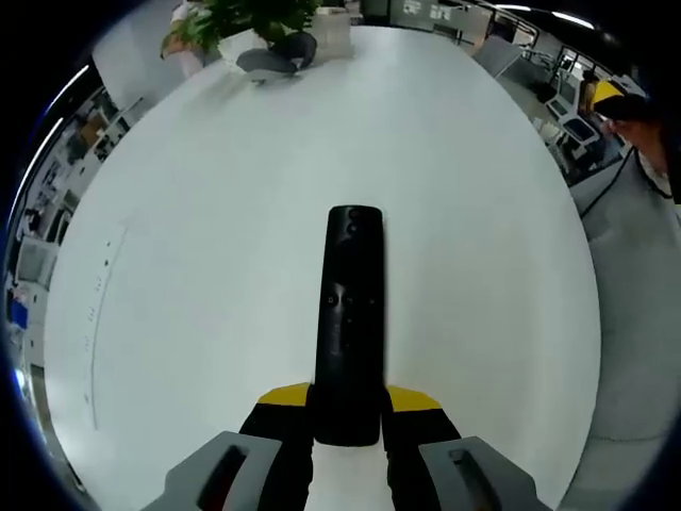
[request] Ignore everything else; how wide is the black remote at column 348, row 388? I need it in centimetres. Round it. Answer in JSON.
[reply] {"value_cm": 4}
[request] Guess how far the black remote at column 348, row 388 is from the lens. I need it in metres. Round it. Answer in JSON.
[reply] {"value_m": 0.11}
